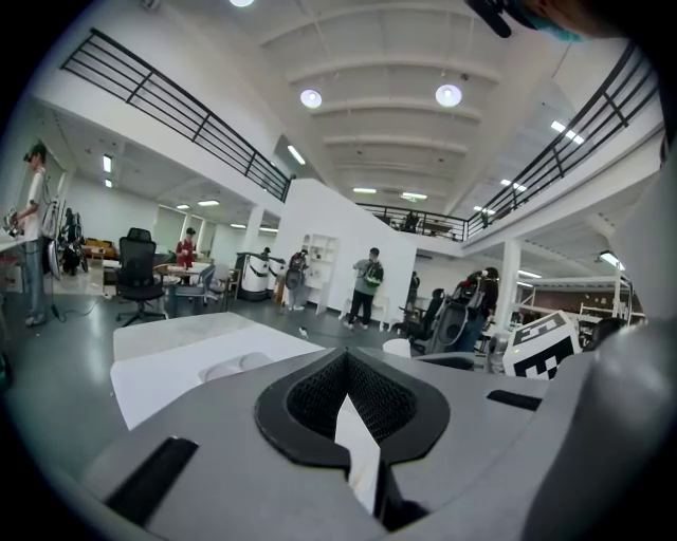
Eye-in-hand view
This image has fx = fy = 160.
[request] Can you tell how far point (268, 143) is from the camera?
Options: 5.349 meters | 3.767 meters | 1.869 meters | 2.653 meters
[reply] 3.767 meters
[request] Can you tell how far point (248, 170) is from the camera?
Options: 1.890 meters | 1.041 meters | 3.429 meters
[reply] 3.429 meters
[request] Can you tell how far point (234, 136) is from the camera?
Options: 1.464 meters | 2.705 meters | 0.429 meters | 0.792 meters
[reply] 2.705 meters
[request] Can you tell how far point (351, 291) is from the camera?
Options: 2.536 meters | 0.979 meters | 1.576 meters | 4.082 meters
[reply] 4.082 meters
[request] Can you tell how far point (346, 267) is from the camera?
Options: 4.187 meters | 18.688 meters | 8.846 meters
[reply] 4.187 meters
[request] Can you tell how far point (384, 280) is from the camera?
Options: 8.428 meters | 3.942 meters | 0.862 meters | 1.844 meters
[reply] 3.942 meters
